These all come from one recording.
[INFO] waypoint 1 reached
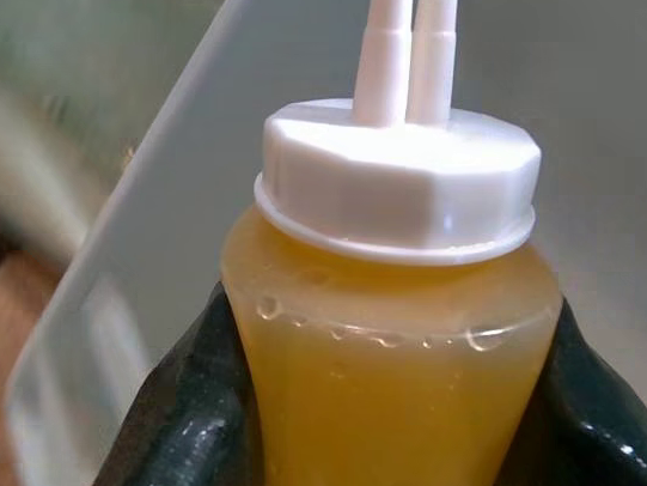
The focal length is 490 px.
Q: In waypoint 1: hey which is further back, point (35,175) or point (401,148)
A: Point (35,175).
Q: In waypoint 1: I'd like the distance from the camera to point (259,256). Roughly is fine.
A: Depth: 6 centimetres.
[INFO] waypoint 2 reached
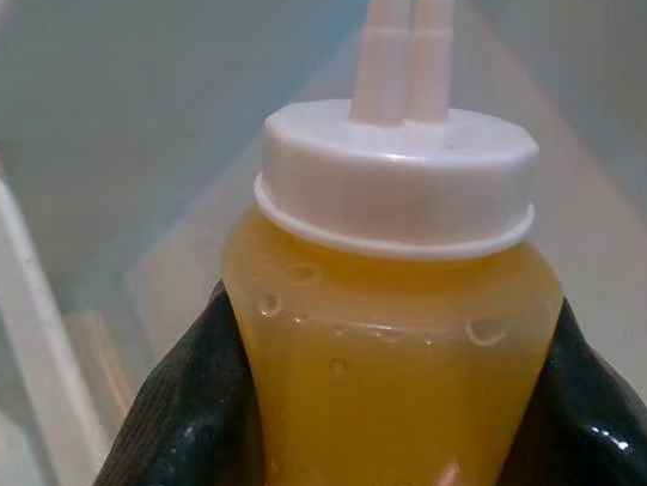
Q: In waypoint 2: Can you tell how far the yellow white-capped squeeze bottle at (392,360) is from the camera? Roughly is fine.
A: Approximately 6 centimetres.
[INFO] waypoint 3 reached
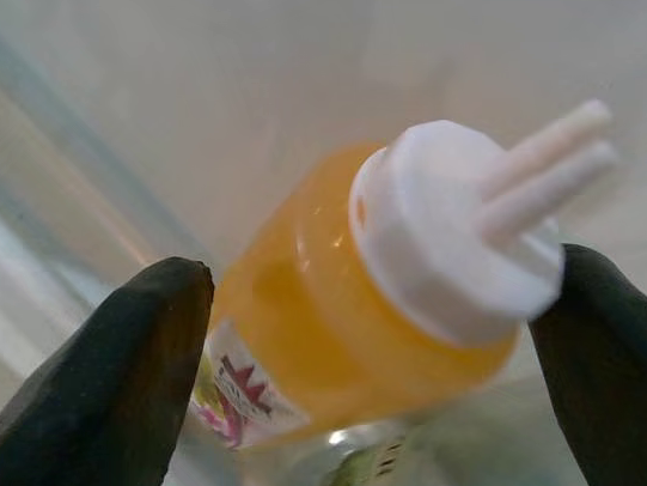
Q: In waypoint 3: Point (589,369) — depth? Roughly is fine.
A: Around 7 centimetres.
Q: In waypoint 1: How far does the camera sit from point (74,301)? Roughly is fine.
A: That's 21 centimetres.
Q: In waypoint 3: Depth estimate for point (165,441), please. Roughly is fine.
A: Close to 8 centimetres.
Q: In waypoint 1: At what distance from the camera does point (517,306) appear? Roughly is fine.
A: 6 centimetres or so.
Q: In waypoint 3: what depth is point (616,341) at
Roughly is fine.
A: Somewhere near 7 centimetres.
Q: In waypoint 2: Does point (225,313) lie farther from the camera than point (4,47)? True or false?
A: false
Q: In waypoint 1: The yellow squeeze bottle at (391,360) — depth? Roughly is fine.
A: Close to 5 centimetres.
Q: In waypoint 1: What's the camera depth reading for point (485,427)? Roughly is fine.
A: About 6 centimetres from the camera.
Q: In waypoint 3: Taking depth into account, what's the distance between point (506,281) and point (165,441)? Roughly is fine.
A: Straight line: 6 centimetres.
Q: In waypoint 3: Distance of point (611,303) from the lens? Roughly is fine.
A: Maybe 7 centimetres.
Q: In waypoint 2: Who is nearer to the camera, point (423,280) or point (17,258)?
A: The nearer one is point (423,280).
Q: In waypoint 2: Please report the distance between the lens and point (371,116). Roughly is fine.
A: Maybe 6 centimetres.
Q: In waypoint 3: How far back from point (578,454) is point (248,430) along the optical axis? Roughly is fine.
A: Point (248,430) sits 6 centimetres further back.
